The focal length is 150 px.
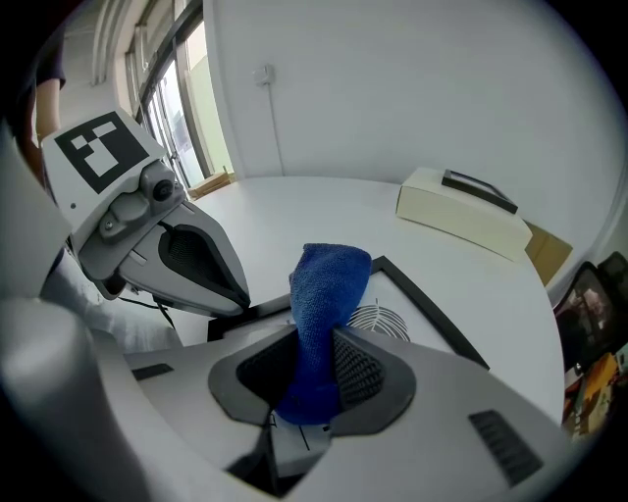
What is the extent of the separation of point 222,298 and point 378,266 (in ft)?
0.502

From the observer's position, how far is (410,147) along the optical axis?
1.217 ft

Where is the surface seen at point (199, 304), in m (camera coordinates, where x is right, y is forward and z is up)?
(-0.087, 0.092, -0.040)

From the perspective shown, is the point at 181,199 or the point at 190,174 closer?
the point at 181,199

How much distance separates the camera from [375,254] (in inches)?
7.27

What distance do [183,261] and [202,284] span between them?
1.23 inches

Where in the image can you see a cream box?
[461, 221]

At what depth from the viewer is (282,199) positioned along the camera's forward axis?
0.384 m

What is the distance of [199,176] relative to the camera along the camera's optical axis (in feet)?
4.373

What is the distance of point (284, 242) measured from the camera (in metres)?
0.227

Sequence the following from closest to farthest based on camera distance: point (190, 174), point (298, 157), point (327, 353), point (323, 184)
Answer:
1. point (327, 353)
2. point (323, 184)
3. point (298, 157)
4. point (190, 174)

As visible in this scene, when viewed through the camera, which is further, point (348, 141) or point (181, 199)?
point (348, 141)

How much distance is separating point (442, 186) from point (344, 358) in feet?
0.979

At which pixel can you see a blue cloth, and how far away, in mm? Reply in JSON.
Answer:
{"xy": [331, 283], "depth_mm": 112}

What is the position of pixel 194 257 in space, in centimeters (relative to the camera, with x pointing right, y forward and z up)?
(-10.7, 11.1, -0.5)

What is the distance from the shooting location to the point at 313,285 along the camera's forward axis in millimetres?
112

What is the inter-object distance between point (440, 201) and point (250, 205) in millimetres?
432

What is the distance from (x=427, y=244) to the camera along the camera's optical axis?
7.32 inches

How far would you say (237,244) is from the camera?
0.794 feet
